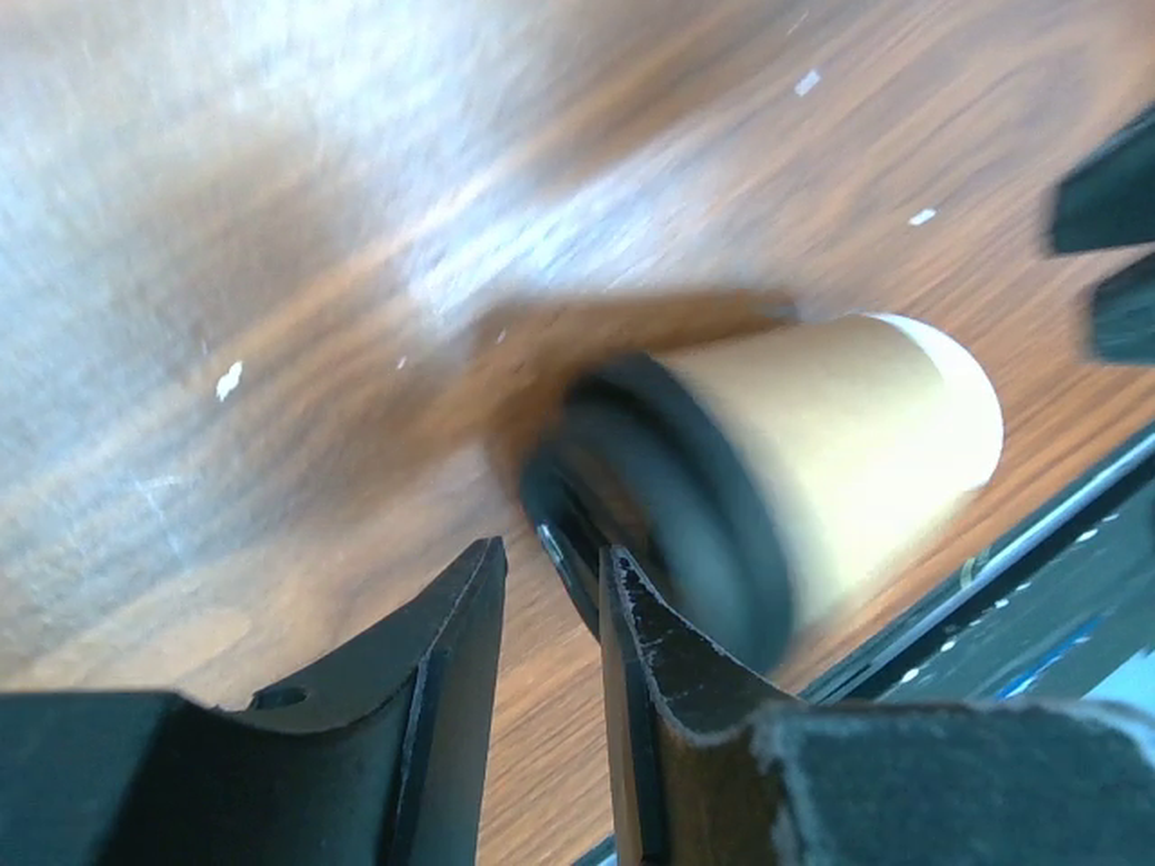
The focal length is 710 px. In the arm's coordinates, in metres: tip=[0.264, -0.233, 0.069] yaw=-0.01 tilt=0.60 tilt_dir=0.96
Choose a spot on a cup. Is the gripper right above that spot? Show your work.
Cup: pixel (849, 433)
Going straight down, the gripper lands at: (483, 458)
Gap right in the image ≈ 0.068 m
Gap up in the image ≈ 0.022 m
Image right, in the arm's axes = (cos(yaw), sin(yaw)) = (cos(-0.01), sin(-0.01)) = (1.000, -0.010)
Image up, in the arm's axes = (-sin(yaw), cos(yaw)) = (0.010, 1.000)
Move = gap right · image right + gap up · image up = 0.068 · (1.000, -0.010) + 0.022 · (0.010, 1.000) = (0.068, 0.021) m
Goal = tip + move = (0.264, -0.233) + (0.068, 0.021) = (0.332, -0.212) m
Length of the move = √(0.068² + 0.021²) = 0.071 m
Lined up (within 0.02 m)? 0.071 ≥ 0.02, so no
